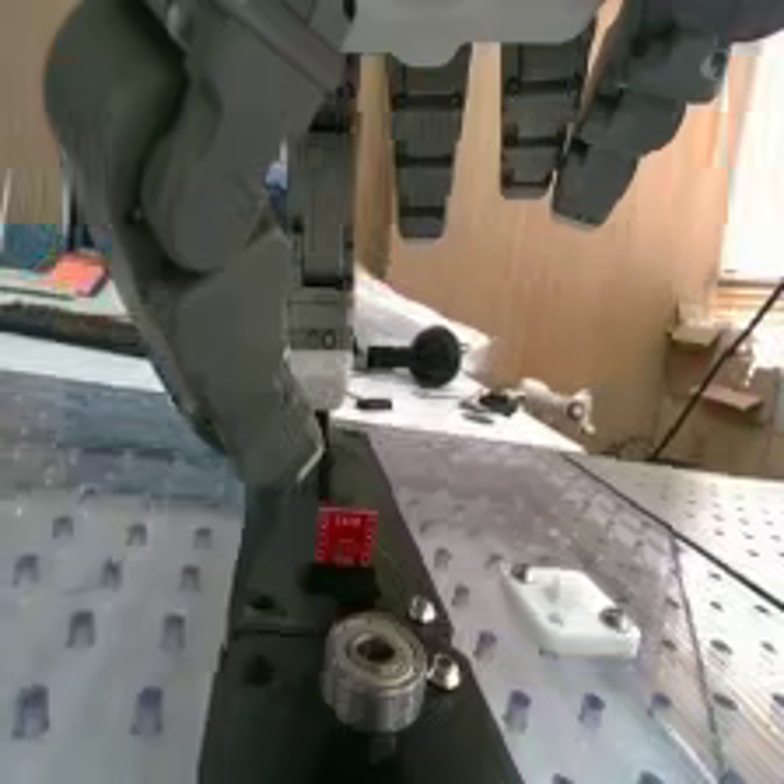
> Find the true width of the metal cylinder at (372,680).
0.022 meters
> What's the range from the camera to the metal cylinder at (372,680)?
0.099 meters
